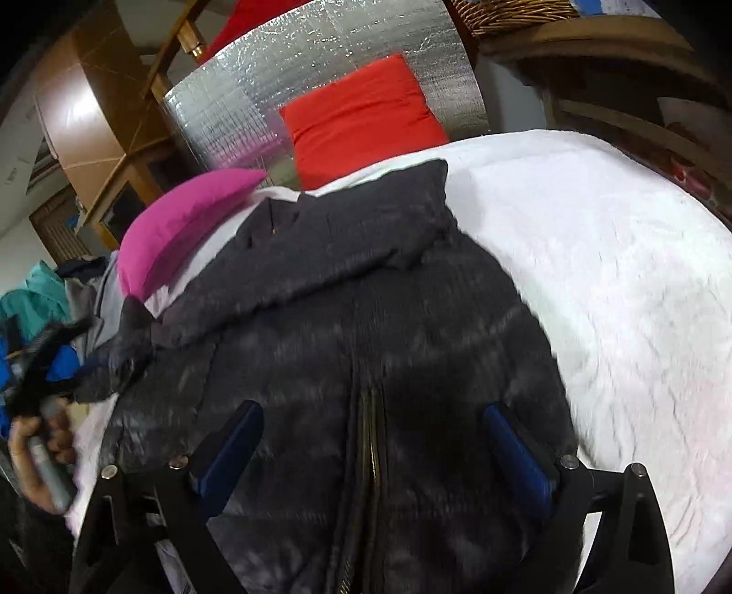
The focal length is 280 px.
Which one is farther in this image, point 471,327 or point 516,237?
point 516,237

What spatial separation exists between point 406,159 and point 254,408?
0.522 meters

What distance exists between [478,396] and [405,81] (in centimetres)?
77.9

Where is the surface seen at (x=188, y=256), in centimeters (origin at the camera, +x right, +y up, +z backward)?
(-38.2, 13.6, -49.2)

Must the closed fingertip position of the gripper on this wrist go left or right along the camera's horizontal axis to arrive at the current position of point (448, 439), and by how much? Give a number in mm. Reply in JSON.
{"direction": "right", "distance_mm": 33}

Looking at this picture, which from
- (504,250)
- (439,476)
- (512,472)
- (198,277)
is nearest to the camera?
(512,472)

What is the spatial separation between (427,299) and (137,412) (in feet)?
1.138

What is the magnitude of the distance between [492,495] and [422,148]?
25.62 inches

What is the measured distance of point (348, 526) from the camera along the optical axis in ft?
0.309

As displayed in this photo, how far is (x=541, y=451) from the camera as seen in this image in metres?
0.071

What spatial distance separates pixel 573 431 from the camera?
94 millimetres

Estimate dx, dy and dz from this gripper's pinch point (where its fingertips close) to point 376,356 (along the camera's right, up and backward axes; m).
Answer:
(0.002, 0.016, -0.029)

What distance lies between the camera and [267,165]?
802mm

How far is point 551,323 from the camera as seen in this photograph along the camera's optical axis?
14.3 centimetres

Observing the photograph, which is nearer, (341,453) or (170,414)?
(341,453)

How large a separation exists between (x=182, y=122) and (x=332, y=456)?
109.8 cm

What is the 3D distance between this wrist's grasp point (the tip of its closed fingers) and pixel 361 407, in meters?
0.013

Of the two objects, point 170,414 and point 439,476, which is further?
point 170,414

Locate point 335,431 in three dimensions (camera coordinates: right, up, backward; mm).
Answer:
(-18, -56, -135)

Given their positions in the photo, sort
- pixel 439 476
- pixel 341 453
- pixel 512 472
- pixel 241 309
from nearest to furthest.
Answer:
1. pixel 512 472
2. pixel 439 476
3. pixel 341 453
4. pixel 241 309

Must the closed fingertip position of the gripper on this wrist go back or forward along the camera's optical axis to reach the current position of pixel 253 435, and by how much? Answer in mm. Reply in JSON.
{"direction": "back", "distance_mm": 28}

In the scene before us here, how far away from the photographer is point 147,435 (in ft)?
0.667

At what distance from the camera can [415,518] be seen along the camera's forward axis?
91mm

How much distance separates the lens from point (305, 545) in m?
0.092

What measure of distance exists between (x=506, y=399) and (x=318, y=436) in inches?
3.73

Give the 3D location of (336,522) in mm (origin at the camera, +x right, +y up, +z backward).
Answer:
(-14, -86, -98)

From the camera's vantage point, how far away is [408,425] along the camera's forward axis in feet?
0.407
